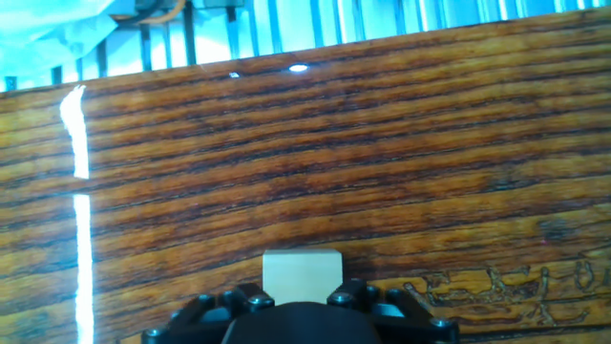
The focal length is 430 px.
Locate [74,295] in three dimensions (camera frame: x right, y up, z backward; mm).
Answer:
(-201, -110, -374)

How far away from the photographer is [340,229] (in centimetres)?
39.1

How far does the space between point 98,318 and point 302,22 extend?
32.1 cm

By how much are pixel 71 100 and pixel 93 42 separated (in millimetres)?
56

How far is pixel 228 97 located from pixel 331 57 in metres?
0.10

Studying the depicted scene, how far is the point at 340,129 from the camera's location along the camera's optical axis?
400mm

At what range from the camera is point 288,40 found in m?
0.41

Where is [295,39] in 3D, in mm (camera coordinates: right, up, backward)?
(-12, 121, -408)

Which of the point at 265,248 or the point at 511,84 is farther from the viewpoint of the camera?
the point at 511,84

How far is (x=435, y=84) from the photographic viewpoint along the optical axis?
409 millimetres

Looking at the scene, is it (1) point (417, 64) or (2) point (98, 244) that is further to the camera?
(1) point (417, 64)

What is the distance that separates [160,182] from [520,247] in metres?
0.33

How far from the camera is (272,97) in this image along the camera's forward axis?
40.0cm

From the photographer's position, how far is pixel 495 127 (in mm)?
408

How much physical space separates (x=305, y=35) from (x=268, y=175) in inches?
5.39

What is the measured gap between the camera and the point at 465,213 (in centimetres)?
39.8

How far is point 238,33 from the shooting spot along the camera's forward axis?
1.331 ft

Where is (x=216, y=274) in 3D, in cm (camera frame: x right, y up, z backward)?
(-8.2, -9.4, -38.1)

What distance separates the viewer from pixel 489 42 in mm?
417

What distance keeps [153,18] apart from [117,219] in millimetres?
185
